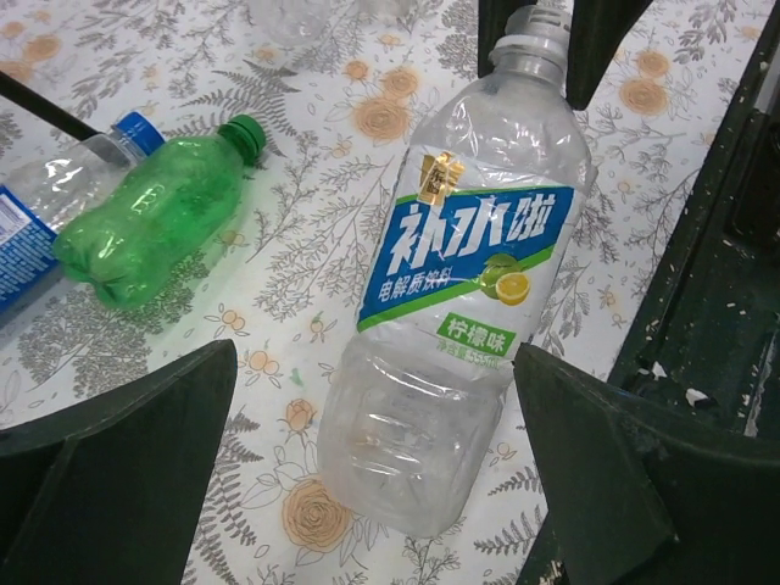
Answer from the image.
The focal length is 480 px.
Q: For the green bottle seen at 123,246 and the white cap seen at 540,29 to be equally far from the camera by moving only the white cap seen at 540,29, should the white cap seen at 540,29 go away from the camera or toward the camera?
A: Away from the camera
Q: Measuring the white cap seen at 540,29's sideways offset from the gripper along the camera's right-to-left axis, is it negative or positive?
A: Negative
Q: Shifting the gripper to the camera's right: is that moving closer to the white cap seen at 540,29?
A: Yes
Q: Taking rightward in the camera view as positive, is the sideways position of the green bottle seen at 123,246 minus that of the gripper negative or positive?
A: Negative
